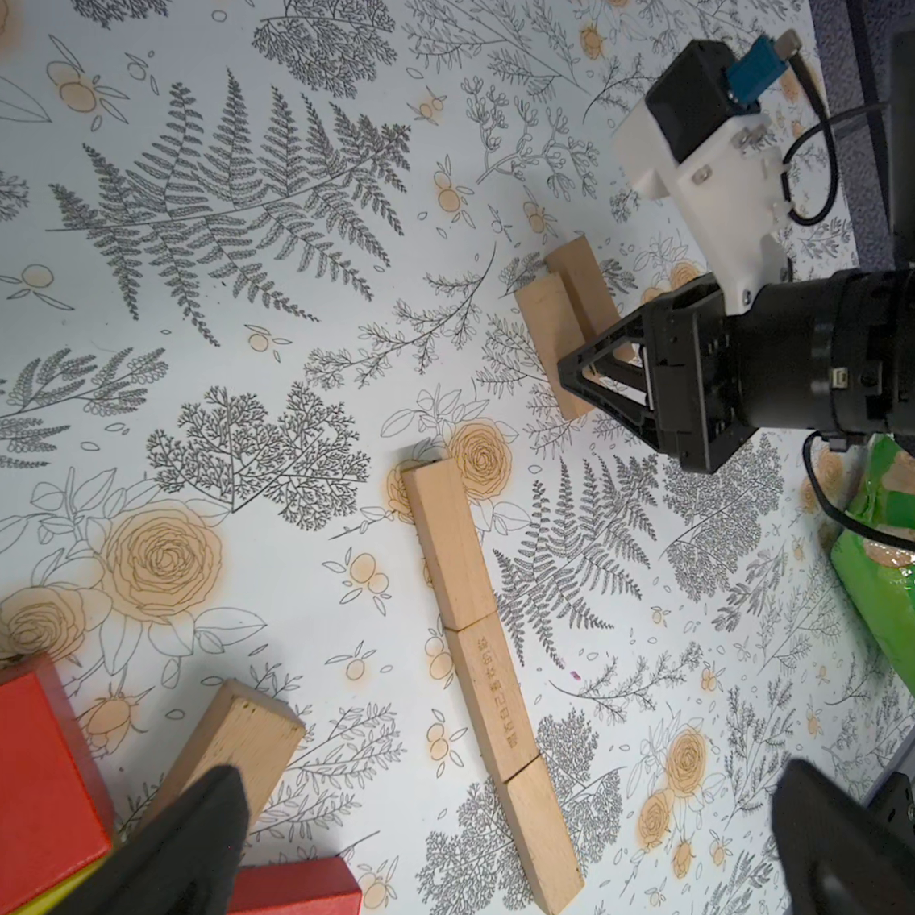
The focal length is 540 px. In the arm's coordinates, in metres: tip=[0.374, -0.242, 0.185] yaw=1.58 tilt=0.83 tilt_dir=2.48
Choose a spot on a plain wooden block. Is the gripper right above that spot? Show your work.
Plain wooden block: pixel (437, 492)
Spot straight below the gripper: (284, 660)
Gap right in the image ≈ 0.061 m
Gap up in the image ≈ 0.068 m
Image right, in the arm's axes = (cos(yaw), sin(yaw)) = (cos(1.58), sin(1.58)) = (-0.009, 1.000)
Image up, in the arm's axes = (-sin(yaw), cos(yaw)) = (-1.000, -0.009)
Move = gap right × image right + gap up × image up = 0.061 × (-0.009, 1.000) + 0.068 × (-1.000, -0.009) = (-0.069, 0.060) m
New position = tip + move = (0.374, -0.242) + (-0.069, 0.060) = (0.305, -0.182) m
Length of the move = √((-0.069)² + 0.060²) = 0.091 m
Lined up (within 0.02 m)? 0.091 ≥ 0.02, so no
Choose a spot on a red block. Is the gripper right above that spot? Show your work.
Red block: pixel (2, 747)
Spot straight below the gripper: (284, 660)
Gap right in the image ≈ -0.084 m
Gap up in the image ≈ -0.012 m
Image right, in the arm's axes = (cos(yaw), sin(yaw)) = (cos(1.58), sin(1.58)) = (-0.009, 1.000)
Image up, in the arm's axes = (-sin(yaw), cos(yaw)) = (-1.000, -0.009)
Move = gap right × image right + gap up × image up = -0.084 × (-0.009, 1.000) + (-0.012) × (-1.000, -0.009) = (0.013, -0.084) m
New position = tip + move = (0.374, -0.242) + (0.013, -0.084) = (0.387, -0.326) m
Length of the move = √(0.013² + (-0.084)²) = 0.085 m
Lined up (within 0.02 m)? 0.085 ≥ 0.02, so no
